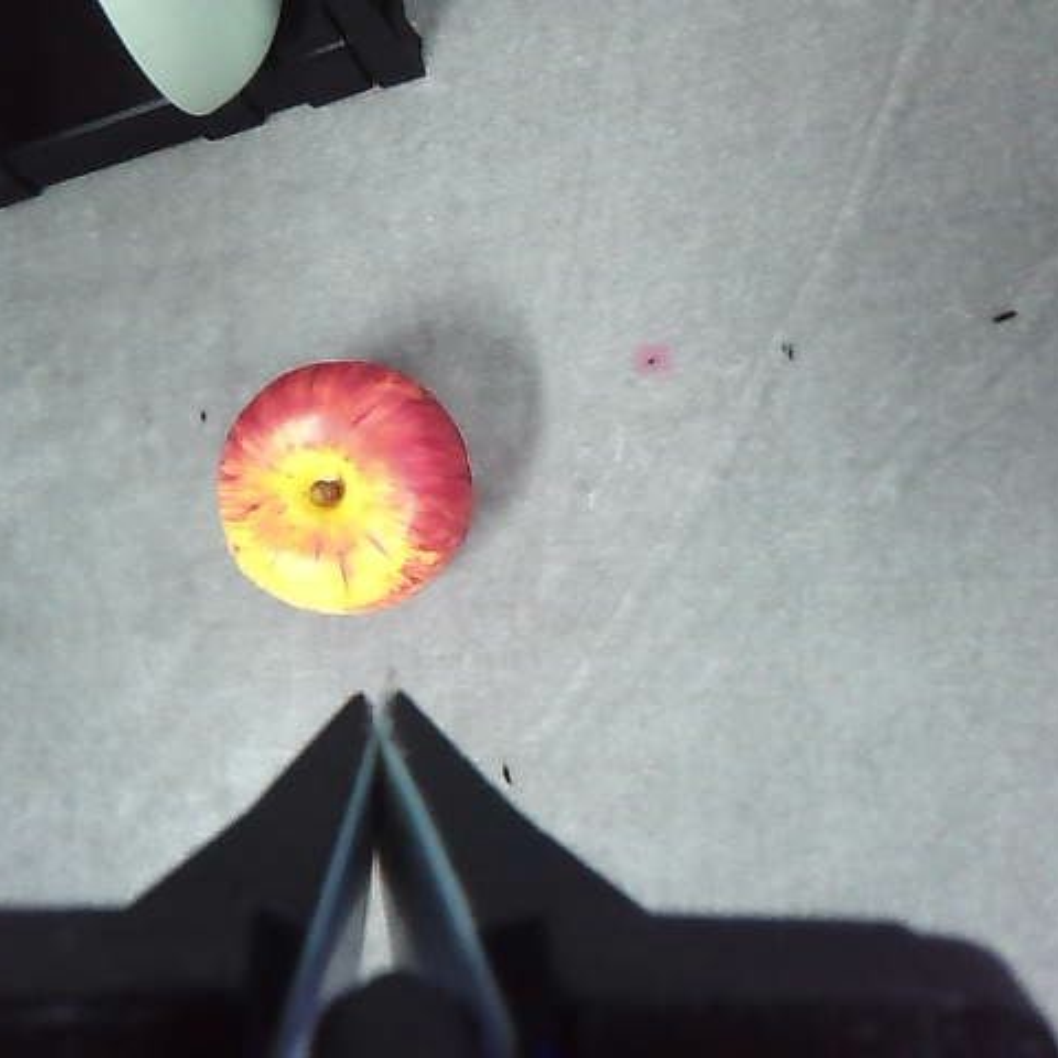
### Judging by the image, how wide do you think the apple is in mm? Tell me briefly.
Best guess: 71 millimeters.

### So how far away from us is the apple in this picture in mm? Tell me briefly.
I'd say 272 millimeters.

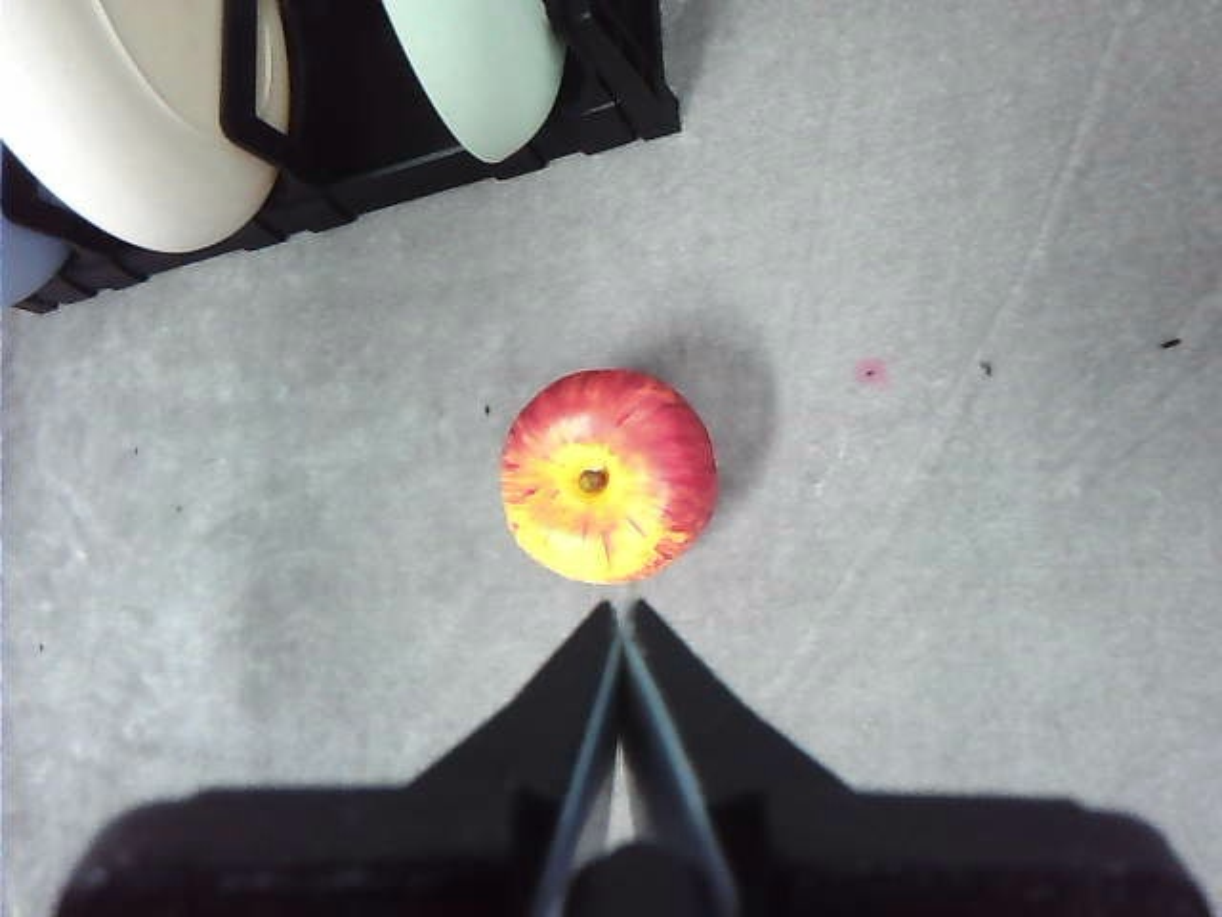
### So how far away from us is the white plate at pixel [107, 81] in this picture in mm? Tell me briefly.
I'd say 283 millimeters.

